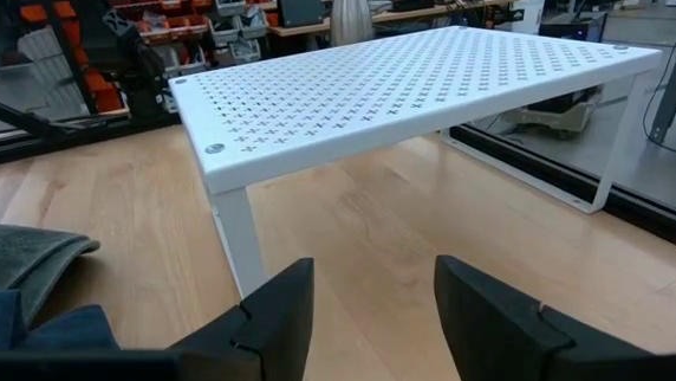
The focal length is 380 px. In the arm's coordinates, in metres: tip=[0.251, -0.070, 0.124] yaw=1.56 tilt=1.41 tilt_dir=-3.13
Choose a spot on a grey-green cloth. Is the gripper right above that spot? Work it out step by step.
Grey-green cloth: at (12, 257)
Going straight down, the gripper lands: below the picture
Error right in the picture ≈ -0.258 m
Error up in the picture ≈ 0.133 m
Picture right, in the arm's axes = (cos(yaw), sin(yaw)) = (cos(1.56), sin(1.56)) = (0.011, 1.000)
Picture up, in the arm's axes = (-sin(yaw), cos(yaw)) = (-1.000, 0.011)
Move = error right × picture right + error up × picture up = -0.258 × (0.011, 1.000) + 0.133 × (-1.000, 0.011) = (-0.136, -0.257) m
New position = tip + move = (0.251, -0.070) + (-0.136, -0.257) = (0.115, -0.327) m
Distance to move = √((-0.136)² + (-0.257)²) = 0.291 m
Lined up (within 0.02 m)? 0.291 ≥ 0.02, so no
